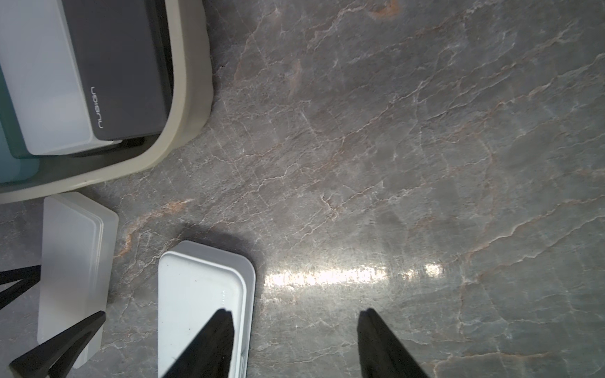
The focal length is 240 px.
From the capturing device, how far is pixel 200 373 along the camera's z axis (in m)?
0.065

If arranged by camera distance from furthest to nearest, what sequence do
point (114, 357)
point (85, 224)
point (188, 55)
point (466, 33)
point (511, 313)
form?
point (114, 357)
point (85, 224)
point (511, 313)
point (466, 33)
point (188, 55)

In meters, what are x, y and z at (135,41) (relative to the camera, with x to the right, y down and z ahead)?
(-0.107, -0.088, 0.147)

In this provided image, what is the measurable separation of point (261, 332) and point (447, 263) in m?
0.182

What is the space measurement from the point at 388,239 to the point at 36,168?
36.7cm

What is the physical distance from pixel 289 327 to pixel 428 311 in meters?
0.124

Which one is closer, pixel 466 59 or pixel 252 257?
pixel 466 59

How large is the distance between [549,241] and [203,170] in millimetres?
274

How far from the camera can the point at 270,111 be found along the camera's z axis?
0.194m

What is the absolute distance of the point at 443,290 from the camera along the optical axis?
194mm

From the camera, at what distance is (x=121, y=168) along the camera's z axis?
158mm

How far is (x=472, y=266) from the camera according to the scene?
18.7 cm

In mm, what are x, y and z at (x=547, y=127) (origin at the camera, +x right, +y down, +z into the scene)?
(161, -37, 163)

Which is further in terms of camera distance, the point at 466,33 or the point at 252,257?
the point at 252,257

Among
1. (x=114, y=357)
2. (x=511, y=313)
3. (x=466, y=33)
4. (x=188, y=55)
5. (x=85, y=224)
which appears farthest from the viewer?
(x=114, y=357)

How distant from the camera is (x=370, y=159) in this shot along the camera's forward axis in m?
0.187

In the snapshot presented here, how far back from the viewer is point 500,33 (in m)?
0.158

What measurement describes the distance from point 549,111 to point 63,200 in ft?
1.349

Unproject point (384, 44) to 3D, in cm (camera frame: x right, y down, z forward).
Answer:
(5.8, -9.5, 17.1)

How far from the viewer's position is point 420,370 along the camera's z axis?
6.6 cm

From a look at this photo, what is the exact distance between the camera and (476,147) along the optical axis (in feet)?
0.565

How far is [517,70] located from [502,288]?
145mm
